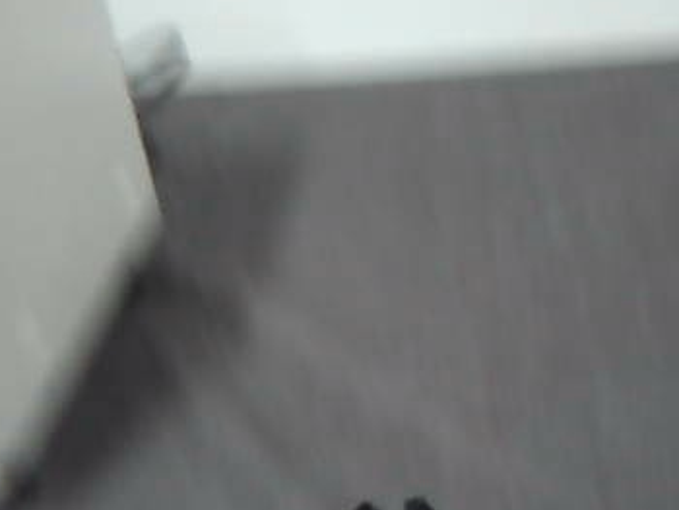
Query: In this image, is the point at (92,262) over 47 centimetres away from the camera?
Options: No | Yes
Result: No
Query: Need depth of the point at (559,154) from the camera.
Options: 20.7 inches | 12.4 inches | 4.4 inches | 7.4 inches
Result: 20.7 inches
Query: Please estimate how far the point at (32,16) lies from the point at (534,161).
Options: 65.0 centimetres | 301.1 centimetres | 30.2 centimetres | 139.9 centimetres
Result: 30.2 centimetres
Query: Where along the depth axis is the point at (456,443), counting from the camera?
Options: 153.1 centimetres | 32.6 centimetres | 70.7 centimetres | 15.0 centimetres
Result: 32.6 centimetres
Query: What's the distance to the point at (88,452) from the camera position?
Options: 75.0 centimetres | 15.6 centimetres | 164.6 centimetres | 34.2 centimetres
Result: 34.2 centimetres
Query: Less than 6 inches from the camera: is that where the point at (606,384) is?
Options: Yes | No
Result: No
